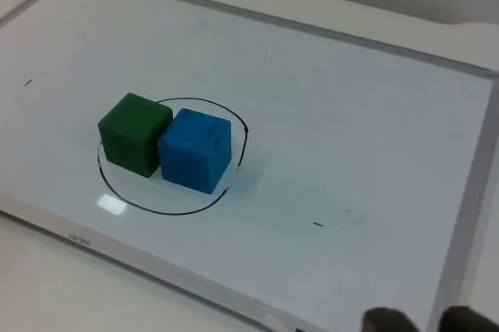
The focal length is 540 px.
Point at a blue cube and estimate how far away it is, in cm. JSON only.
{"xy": [195, 145], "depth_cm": 46.1}
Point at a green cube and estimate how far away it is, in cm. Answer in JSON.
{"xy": [132, 129], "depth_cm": 47.7}
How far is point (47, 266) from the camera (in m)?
0.45
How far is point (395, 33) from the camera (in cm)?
66.1
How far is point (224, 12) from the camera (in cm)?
69.0
